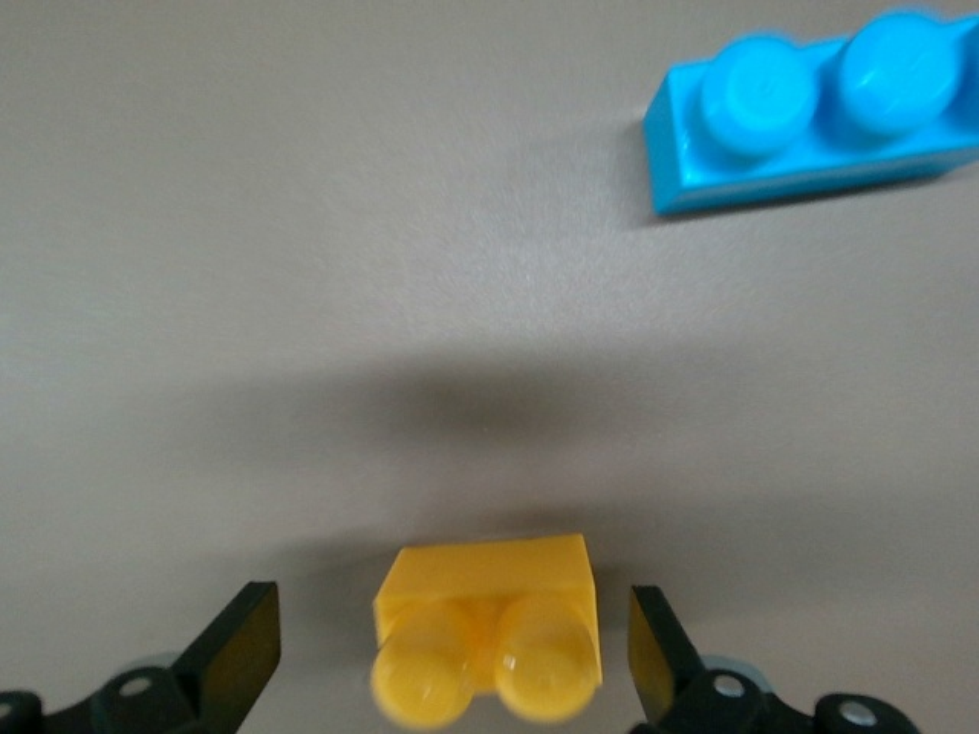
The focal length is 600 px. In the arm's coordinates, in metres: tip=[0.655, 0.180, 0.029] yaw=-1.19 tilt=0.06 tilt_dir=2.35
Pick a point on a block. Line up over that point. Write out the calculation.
Block: at (491, 627)
Spot straight below the gripper: (457, 597)
Offset right in the picture ≈ 0.010 m
Offset up in the picture ≈ -0.007 m
Picture right, in the arm's axes = (cos(yaw), sin(yaw)) = (cos(-1.19), sin(-1.19)) = (0.372, -0.928)
Picture up, in the arm's axes = (-sin(yaw), cos(yaw)) = (0.928, 0.372)
Move = offset right · picture right + offset up · picture up = 0.010 · (0.372, -0.928) + (-0.007) · (0.928, 0.372) = (-0.003, -0.012) m
Target = tip + move = (0.655, 0.180) + (-0.003, -0.012) = (0.652, 0.168) m
Distance to move = √((-0.003)² + (-0.012)²) = 0.012 m
Already lined up (within 0.02 m)? 0.012 < 0.02, so yes
